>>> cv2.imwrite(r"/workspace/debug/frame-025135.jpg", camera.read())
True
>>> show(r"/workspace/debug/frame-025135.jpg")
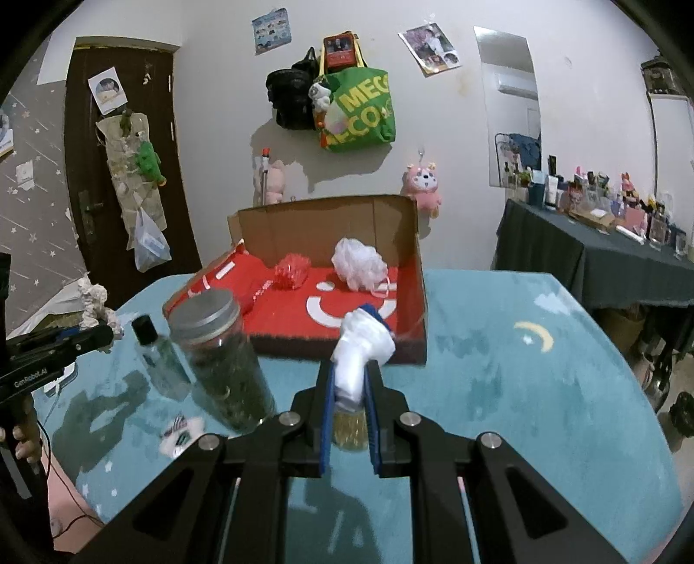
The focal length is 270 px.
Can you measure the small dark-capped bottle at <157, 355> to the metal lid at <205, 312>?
about 12.3 centimetres
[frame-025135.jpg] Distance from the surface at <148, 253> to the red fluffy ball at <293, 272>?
about 109.2 centimetres
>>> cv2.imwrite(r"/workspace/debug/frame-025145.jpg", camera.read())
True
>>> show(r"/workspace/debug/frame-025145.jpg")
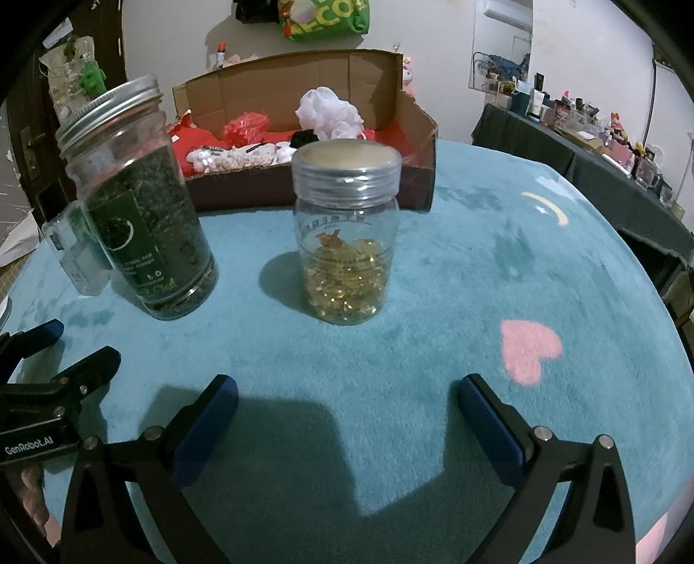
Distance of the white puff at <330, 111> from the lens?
about 26.5 centimetres
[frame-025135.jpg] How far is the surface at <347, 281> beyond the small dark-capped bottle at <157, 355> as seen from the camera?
about 19.7 centimetres
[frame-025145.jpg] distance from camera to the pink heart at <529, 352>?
about 11.8 centimetres
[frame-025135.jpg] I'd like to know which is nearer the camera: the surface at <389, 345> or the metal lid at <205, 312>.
the surface at <389, 345>
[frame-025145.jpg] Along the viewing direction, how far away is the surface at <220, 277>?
about 15.4 centimetres
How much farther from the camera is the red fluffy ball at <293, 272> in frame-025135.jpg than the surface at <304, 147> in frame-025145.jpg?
34.7 centimetres
